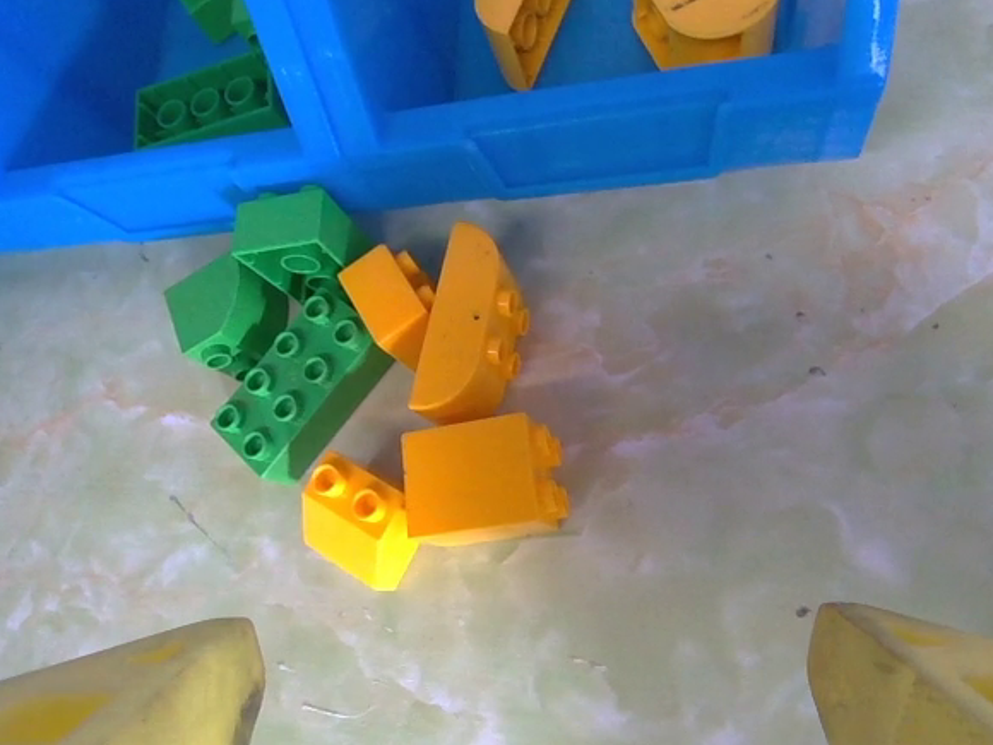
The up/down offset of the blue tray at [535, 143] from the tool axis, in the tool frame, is 5.4 cm up.
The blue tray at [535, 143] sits 15.2 cm from the gripper's fingertips.
